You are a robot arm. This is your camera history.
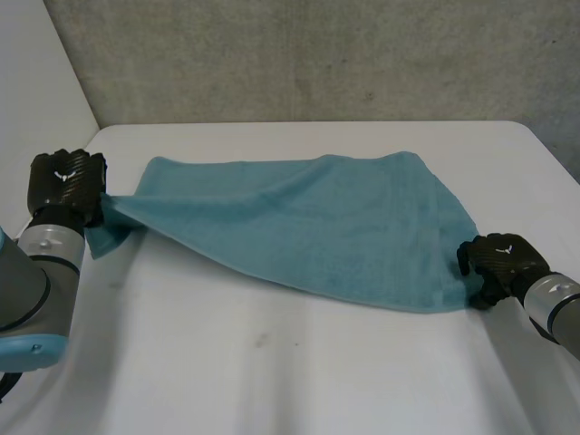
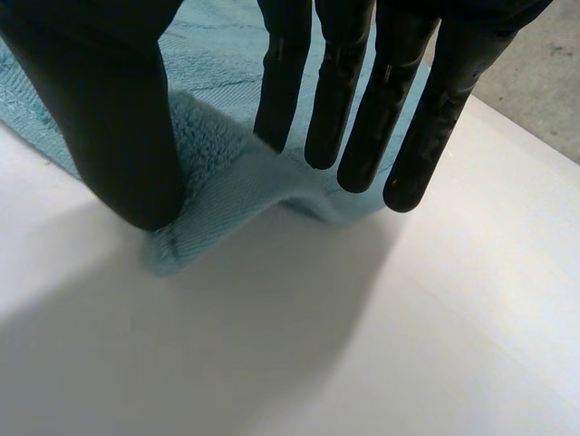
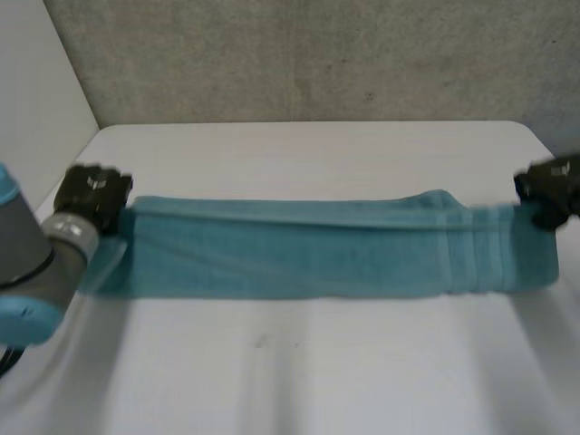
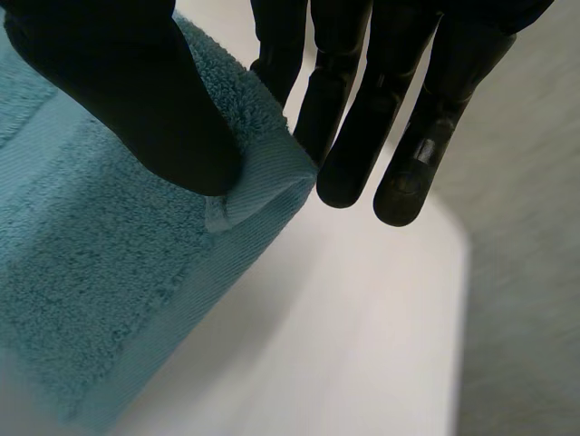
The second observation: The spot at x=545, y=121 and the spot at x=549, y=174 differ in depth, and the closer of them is the spot at x=549, y=174.
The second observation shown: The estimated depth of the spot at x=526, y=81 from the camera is 54.6 cm.
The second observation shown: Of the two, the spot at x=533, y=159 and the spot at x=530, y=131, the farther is the spot at x=530, y=131.
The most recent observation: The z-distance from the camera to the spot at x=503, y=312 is 66.7 cm.
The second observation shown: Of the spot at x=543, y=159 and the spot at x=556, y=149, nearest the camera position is the spot at x=543, y=159.
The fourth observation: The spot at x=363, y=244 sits 39.4 cm from the camera.
